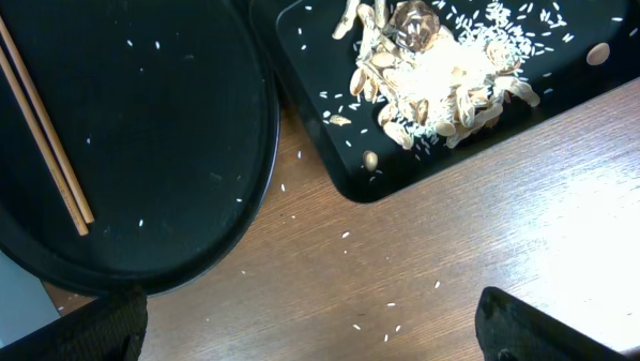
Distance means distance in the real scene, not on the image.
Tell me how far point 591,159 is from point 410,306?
0.19 m

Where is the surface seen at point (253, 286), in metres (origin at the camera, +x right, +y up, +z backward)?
(-0.066, -0.104, -0.339)

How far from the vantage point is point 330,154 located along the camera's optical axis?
0.990 feet

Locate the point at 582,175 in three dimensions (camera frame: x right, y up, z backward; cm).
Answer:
(21.2, 0.4, -28.4)

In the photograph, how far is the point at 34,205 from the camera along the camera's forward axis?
0.36 m

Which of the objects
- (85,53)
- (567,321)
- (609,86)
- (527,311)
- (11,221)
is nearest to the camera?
(527,311)

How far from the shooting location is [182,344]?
36.1 cm

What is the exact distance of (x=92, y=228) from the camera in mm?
352

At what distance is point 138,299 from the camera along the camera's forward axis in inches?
3.57

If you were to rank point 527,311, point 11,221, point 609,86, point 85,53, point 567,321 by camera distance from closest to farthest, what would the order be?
point 527,311 → point 609,86 → point 567,321 → point 85,53 → point 11,221

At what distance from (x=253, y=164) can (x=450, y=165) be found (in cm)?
16.8

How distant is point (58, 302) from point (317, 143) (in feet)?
1.13

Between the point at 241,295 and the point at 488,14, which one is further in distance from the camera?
the point at 241,295

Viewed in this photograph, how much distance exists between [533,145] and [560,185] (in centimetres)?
4.0

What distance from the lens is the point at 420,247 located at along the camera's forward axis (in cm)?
31.1

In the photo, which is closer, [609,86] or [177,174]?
[609,86]

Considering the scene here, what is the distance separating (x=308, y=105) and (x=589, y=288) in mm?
282

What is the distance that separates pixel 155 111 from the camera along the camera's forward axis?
324mm

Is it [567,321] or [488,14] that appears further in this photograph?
[567,321]

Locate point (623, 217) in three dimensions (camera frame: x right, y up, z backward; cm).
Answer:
(24.4, -3.0, -28.5)

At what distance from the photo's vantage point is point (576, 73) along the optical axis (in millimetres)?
272

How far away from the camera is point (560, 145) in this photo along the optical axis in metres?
0.28

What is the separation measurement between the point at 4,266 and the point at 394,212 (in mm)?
401
